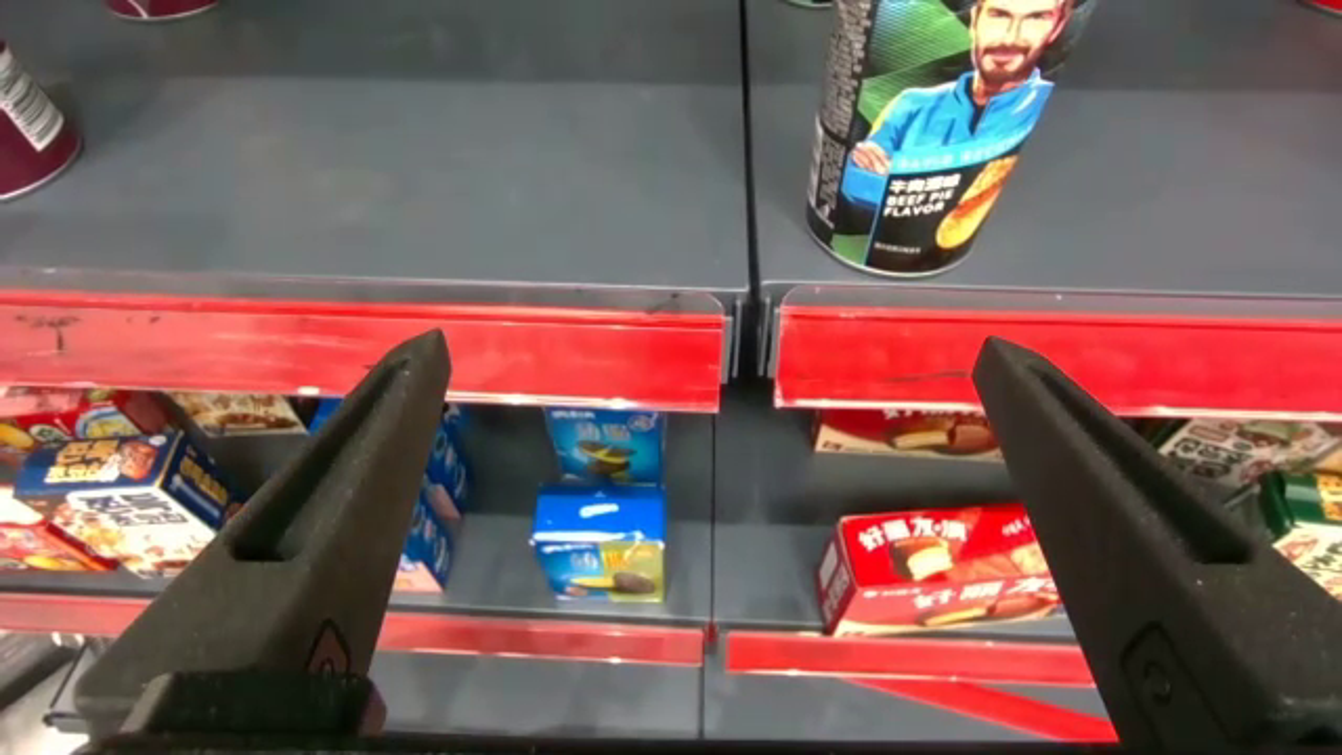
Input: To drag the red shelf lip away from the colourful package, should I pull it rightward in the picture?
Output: Yes
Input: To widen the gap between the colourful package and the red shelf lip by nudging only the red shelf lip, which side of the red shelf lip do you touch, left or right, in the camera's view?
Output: Left
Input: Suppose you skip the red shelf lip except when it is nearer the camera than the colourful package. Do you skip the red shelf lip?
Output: No
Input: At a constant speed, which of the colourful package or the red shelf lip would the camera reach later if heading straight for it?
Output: The colourful package
